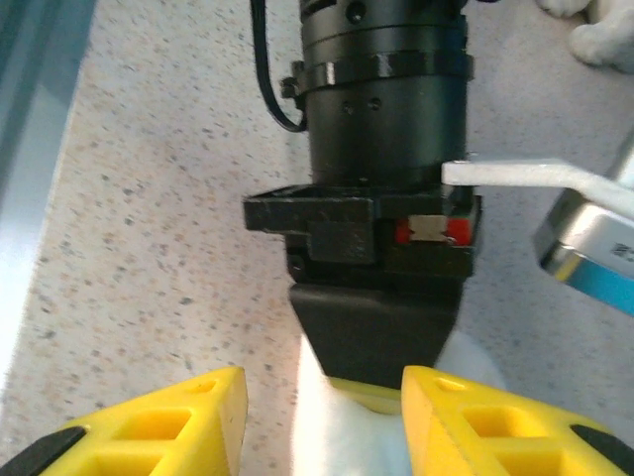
Need depth of the point at column 206, row 178 from the camera. Answer: 20.9 cm
For the point at column 599, row 150 and the point at column 32, row 427, how much farther from the camera is the first? Answer: 22.0 cm
Check whether the distance from the camera to the point at column 52, row 102 exceeds 30 cm. Return a boolean. Answer: False
What's the camera's distance to the point at column 90, row 155? Answer: 19.2 cm
Could you check which is nearer to the camera, the point at column 104, row 338 or the point at column 342, row 50? Answer: The point at column 342, row 50
How far would I have to move to get from the point at column 90, row 155 to the point at column 342, row 50 in a straight line? Answer: 14.4 cm
